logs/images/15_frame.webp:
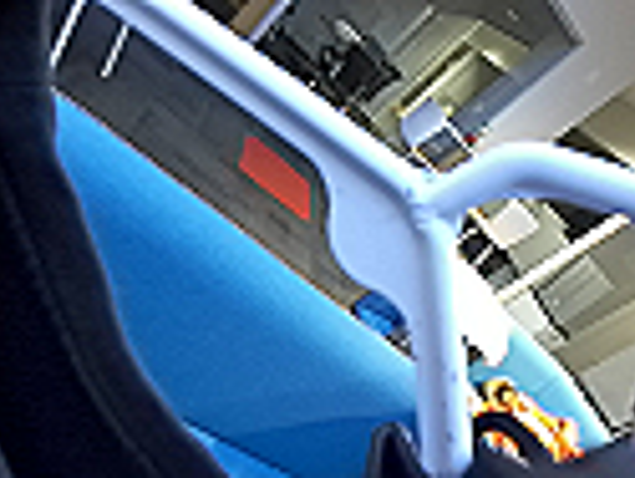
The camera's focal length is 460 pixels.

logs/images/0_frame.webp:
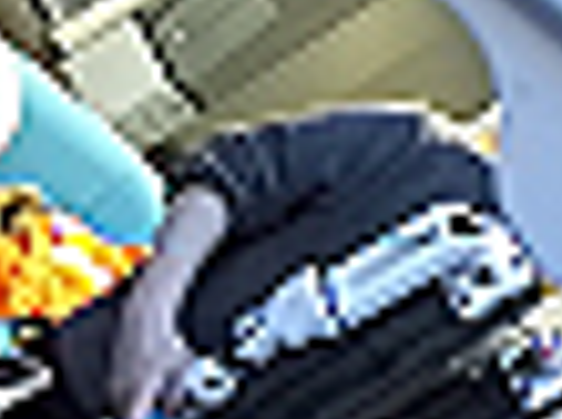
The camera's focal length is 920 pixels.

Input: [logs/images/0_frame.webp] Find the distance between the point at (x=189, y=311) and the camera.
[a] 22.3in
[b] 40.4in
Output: [b]
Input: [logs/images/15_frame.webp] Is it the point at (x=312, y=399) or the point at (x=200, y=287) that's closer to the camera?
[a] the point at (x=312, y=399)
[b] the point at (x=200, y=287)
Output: [b]
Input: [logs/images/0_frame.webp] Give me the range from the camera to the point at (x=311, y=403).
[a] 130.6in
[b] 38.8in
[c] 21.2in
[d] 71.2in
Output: [b]
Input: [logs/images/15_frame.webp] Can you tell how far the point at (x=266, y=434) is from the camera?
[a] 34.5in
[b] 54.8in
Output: [a]
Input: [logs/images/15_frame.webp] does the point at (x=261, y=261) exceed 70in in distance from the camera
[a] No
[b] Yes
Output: [a]
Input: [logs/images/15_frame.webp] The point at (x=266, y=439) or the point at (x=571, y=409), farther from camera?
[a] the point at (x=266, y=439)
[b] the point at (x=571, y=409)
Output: [b]
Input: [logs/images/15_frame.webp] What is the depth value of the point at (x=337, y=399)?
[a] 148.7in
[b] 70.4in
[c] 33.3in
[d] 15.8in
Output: [c]
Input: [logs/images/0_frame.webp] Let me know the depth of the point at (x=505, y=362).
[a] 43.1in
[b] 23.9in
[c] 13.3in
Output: [a]
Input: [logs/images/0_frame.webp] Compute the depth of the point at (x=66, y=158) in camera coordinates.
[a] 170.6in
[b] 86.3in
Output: [b]
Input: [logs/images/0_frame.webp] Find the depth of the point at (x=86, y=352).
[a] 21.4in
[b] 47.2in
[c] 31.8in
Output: [b]
